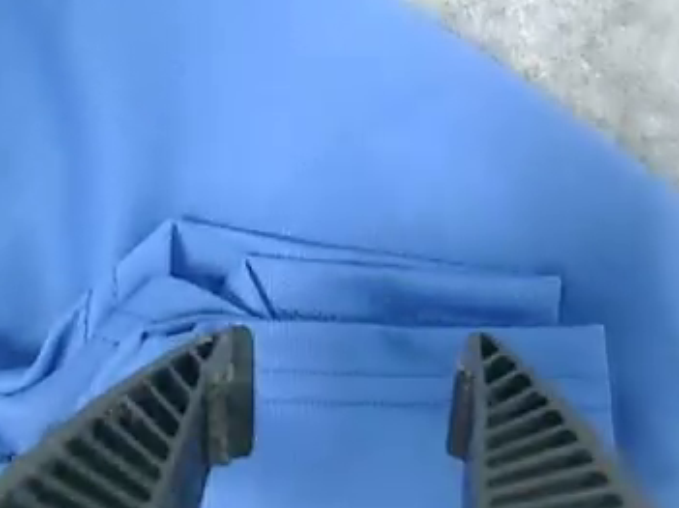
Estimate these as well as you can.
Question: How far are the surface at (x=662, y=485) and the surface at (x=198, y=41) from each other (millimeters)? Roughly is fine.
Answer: 134mm.

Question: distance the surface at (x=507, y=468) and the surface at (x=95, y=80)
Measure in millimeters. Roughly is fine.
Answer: 119mm.

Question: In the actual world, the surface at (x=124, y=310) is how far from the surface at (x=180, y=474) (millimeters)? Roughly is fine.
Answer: 68mm.

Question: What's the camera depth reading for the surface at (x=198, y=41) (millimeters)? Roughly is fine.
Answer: 184mm.

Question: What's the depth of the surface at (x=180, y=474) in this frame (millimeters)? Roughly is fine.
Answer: 107mm.

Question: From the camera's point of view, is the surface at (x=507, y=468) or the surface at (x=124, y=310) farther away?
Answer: The surface at (x=124, y=310).

